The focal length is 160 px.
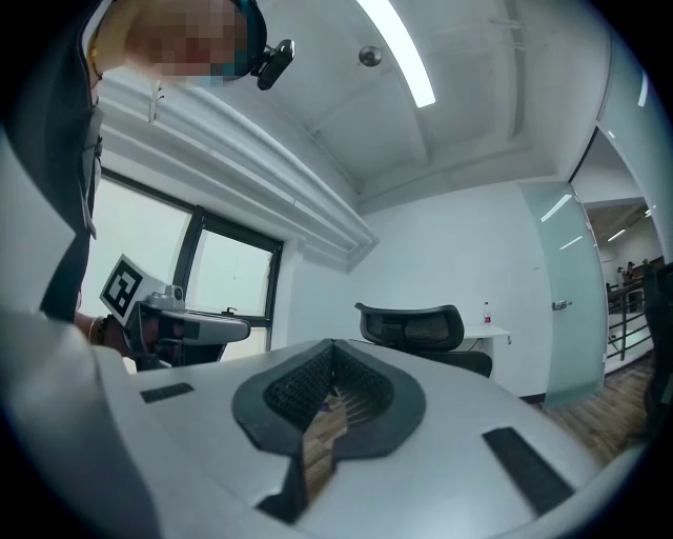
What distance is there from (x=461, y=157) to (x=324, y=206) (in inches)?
94.37

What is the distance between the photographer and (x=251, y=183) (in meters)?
1.245

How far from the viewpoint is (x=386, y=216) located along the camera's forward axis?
230.5 cm

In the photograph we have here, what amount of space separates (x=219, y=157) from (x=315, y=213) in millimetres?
1044

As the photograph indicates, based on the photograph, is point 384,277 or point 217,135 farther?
point 384,277

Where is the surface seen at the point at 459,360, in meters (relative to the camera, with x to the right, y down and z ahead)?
(0.344, 0.270, 0.337)

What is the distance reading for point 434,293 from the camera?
5.364 ft

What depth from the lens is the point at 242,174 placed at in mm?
1122

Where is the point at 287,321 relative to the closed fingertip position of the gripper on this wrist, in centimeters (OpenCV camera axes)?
(-46.2, 50.1, 134.0)

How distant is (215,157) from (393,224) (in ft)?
7.225

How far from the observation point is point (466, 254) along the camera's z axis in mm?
1518

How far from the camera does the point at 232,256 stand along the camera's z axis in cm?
137.5

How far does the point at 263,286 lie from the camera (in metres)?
1.614

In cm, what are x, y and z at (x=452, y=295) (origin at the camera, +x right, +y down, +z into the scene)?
(128.7, 34.3, 150.7)

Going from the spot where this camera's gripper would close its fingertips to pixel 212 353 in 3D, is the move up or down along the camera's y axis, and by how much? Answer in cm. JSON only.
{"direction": "down", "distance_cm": 4.7}

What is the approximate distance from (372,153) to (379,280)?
6.648 feet

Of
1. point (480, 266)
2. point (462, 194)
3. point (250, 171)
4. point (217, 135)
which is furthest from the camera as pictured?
point (462, 194)

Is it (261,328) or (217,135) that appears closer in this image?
(217,135)

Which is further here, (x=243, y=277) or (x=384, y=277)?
(x=384, y=277)

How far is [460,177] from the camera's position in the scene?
1.858 meters

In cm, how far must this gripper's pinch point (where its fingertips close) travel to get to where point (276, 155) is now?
123.4

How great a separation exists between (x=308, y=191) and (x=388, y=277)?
142.8 cm

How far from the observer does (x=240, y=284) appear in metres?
1.410

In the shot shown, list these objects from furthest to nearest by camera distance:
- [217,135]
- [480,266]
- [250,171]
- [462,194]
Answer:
[462,194] > [480,266] > [250,171] > [217,135]

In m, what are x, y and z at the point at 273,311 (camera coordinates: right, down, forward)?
(-0.664, 0.500, 1.593)

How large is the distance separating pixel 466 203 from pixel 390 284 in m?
1.461

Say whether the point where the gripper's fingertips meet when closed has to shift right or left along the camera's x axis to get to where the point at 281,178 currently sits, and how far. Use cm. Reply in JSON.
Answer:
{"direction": "left", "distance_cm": 45.0}
